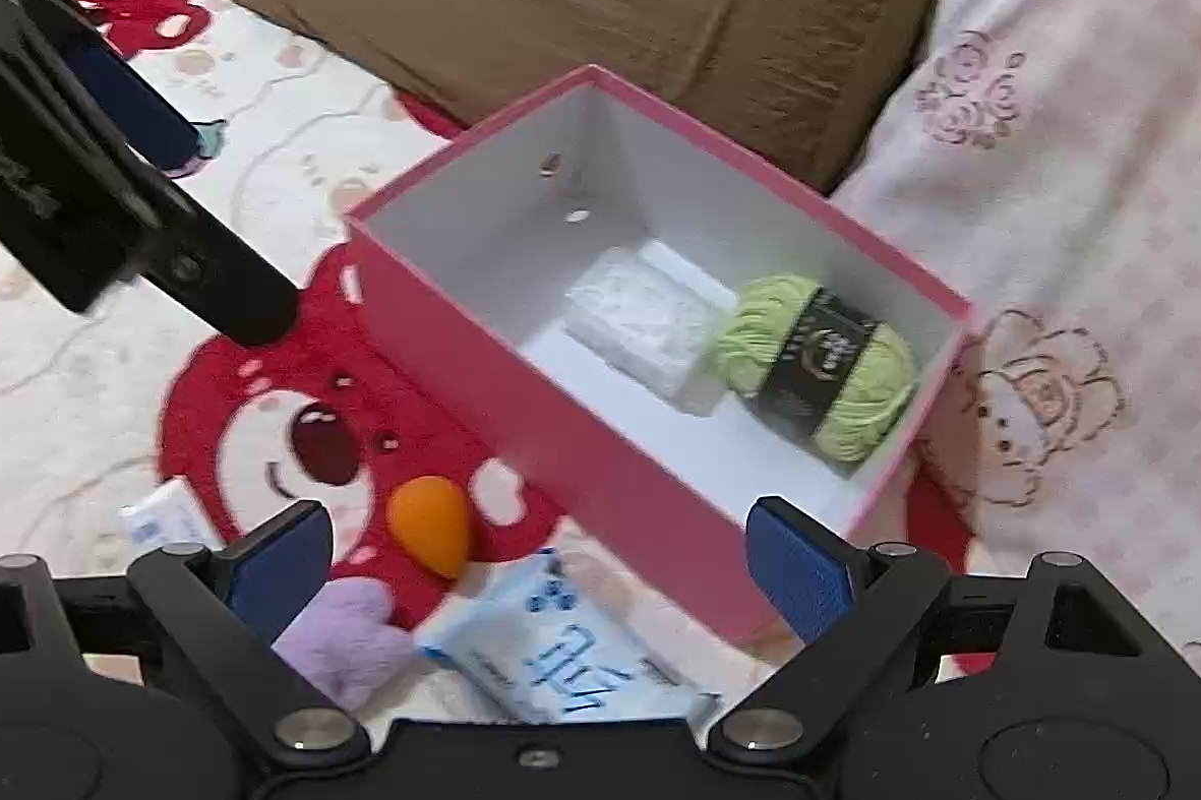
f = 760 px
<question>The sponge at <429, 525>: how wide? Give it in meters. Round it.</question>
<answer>0.05 meters wide.</answer>
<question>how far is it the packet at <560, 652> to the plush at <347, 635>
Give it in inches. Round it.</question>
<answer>Around 4 inches.</answer>
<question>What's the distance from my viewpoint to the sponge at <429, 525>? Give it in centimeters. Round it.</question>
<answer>Looks like 35 centimeters.</answer>
